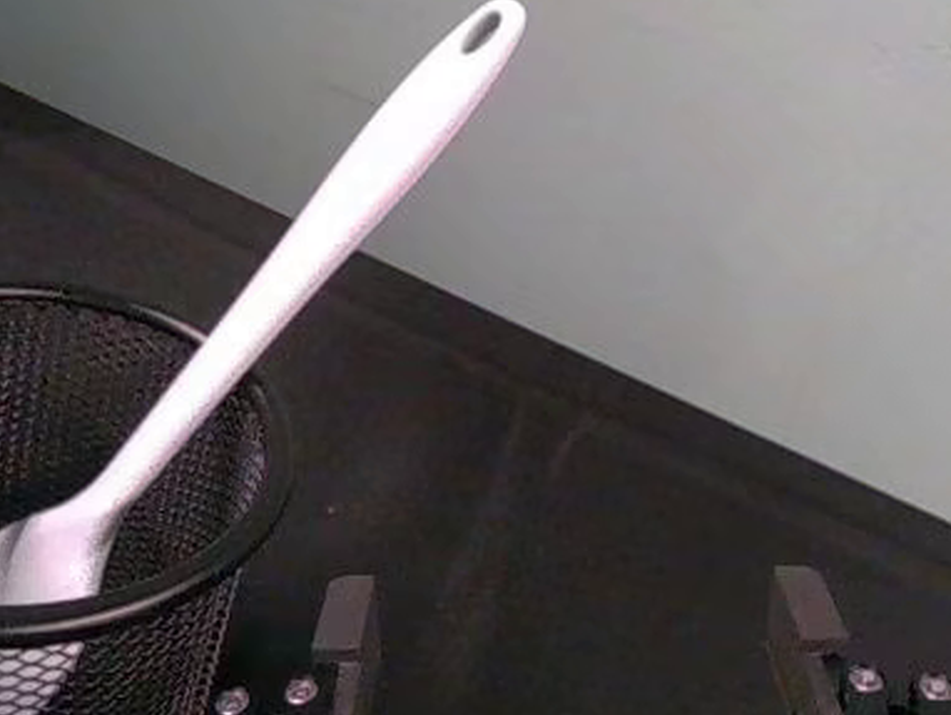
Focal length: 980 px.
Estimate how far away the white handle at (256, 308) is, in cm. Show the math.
Actual size ≈ 13.1 cm
Edge pixels: (92, 501), (519, 2)
Size in pixels = sqrt((519 - 92)^2 + (501 - 2)^2) = 657 px
Distance from the camera = focal length * actual size / size in pixels = 980 * 13.1 / 657 = 19.5 cm
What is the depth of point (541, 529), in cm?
33.5
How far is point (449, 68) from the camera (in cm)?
19.6
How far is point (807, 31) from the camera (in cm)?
65.2
